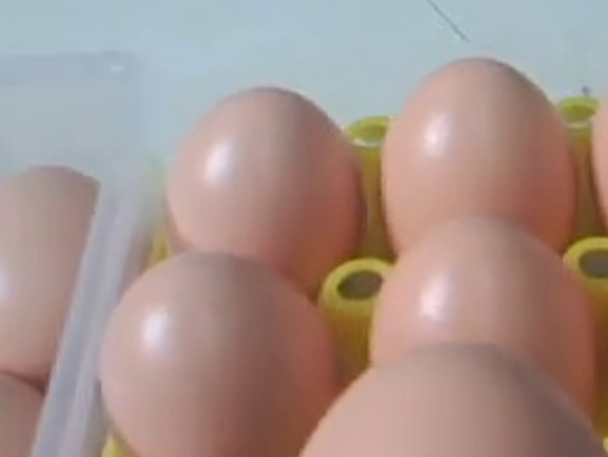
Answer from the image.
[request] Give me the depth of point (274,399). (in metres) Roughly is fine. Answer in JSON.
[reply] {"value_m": 0.20}
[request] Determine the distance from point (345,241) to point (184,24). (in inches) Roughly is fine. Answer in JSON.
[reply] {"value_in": 6}
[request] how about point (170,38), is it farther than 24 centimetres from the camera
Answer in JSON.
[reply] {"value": true}
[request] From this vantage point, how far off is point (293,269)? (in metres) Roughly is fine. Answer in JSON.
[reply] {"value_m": 0.23}
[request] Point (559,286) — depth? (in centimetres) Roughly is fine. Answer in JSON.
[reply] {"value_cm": 20}
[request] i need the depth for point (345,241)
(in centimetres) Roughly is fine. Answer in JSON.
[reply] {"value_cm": 24}
